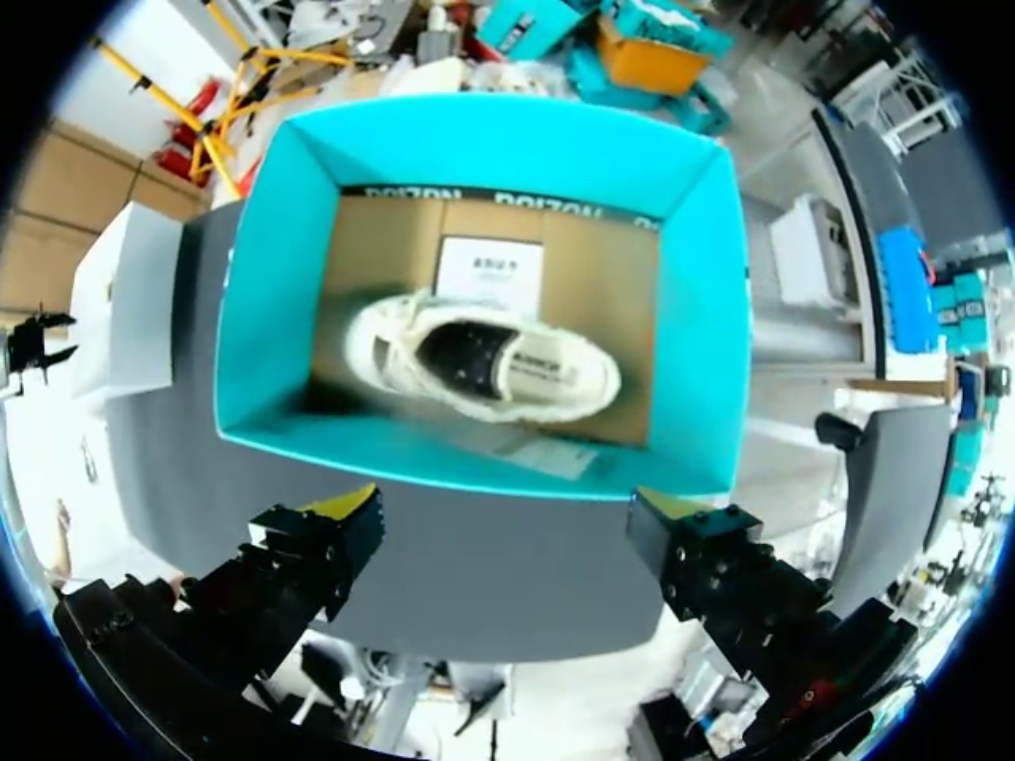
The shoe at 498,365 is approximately 3in in width.
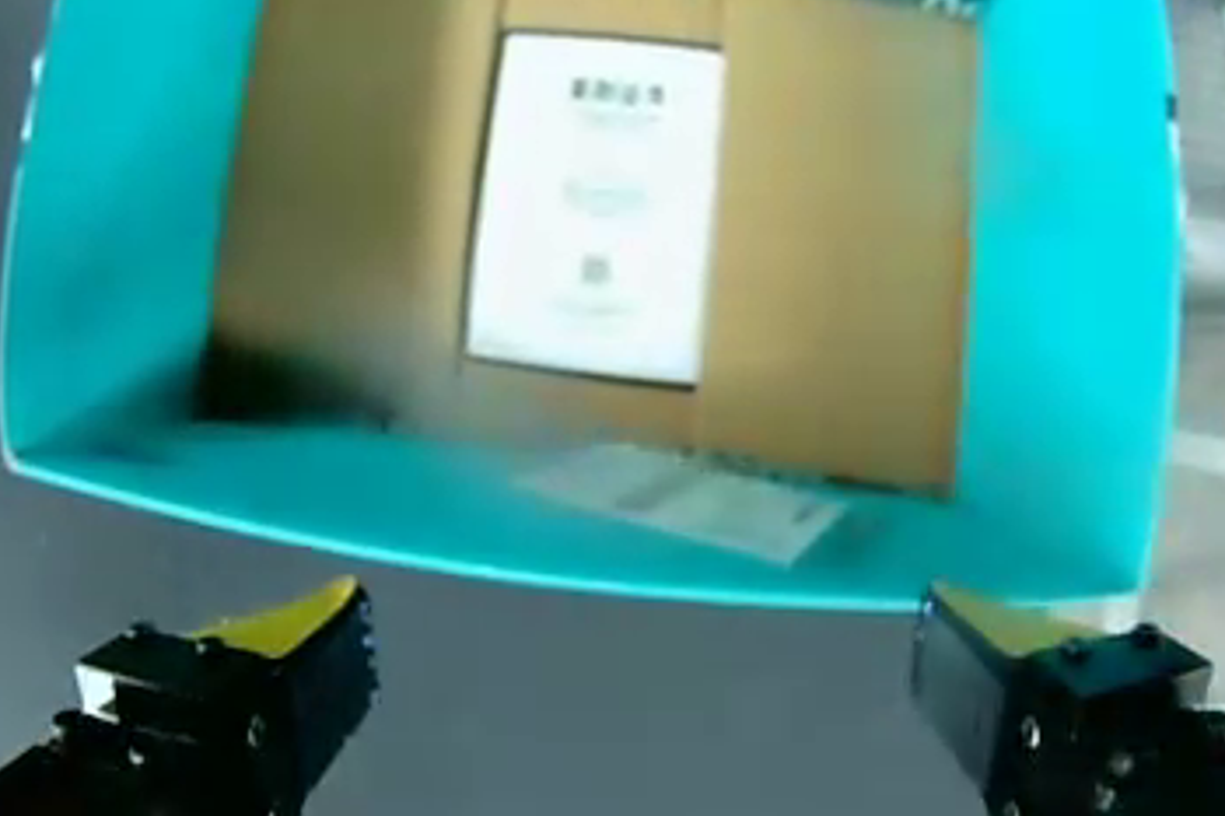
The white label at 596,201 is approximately 4in in width.
